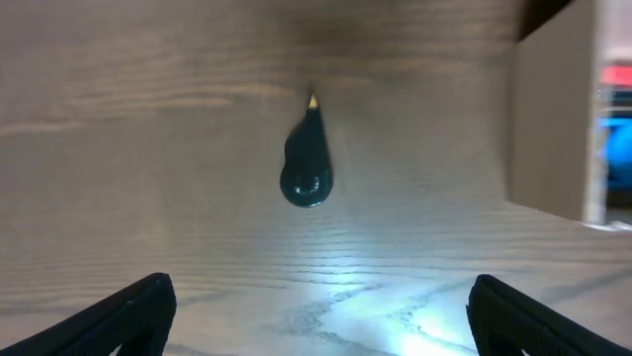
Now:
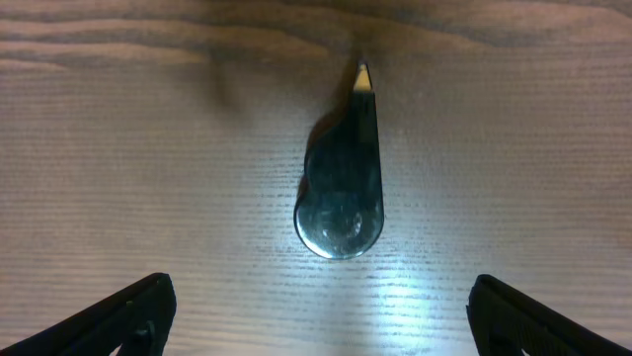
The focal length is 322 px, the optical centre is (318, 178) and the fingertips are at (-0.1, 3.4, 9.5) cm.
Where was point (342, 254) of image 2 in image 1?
[309, 203]
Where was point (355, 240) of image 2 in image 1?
[316, 194]
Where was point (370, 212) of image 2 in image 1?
[323, 175]
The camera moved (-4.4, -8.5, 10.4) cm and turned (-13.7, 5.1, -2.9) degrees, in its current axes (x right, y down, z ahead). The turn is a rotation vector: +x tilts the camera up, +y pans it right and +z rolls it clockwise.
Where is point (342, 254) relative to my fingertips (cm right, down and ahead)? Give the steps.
In image 1: (309, 203)
Lens distortion: small
With the camera's turn undone = (309, 203) rotated by (13.7, -5.1, 2.9) degrees = (280, 124)
Disparity in y = 124 - 254 = -130 px
Pixels from centre = 124 - 178 = -54 px
Depth = (focal length * move down - pixels from centre * move ahead) / disparity = (322 * (-8.5) - (-54) * 10.4) / (-130) = (-2737 - (-561.6)) / (-130) = -2175.4 / (-130) = 16.7 cm
Right of the camera = (x - centre x) * depth / focal length = (342 - 318) * 16.7 / 322 = 1.2 cm
Down from the camera = (y - centre y) * depth / focal length = (254 - 178) * 16.7 / 322 = 3.9 cm
From the fingertips = (right, down, depth) - fingertips = (1.2, 3.9, 16.7) - (-0.1, 3.4, 9.5) = (1.3, 0.5, 7.2) cm
If I closed now, would that point be between the fingertips? no
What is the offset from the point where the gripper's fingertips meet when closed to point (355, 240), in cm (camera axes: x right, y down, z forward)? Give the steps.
In image 1: (316, 194)
Lens distortion: small
With the camera's turn undone = (316, 194) rotated by (13.7, -5.1, 2.9) degrees = (288, 115)
Disparity in y = 115 - 240 = -125 px
Pixels from centre = 115 - 178 = -63 px
Depth = (focal length * move down - pixels from centre * move ahead) / disparity = (322 * (-8.5) - (-63) * 10.4) / (-125) = (-2737 - (-655.2)) / (-125) = -2081.8 / (-125) = 16.7 cm
Right of the camera = (x - centre x) * depth / focal length = (355 - 318) * 16.7 / 322 = 1.9 cm
Down from the camera = (y - centre y) * depth / focal length = (240 - 178) * 16.7 / 322 = 3.2 cm
From the fingertips = (right, down, depth) - fingertips = (1.9, 3.2, 16.7) - (-0.1, 3.4, 9.5) = (2.0, -0.2, 7.2) cm
If I closed now, would that point be between the fingertips? no
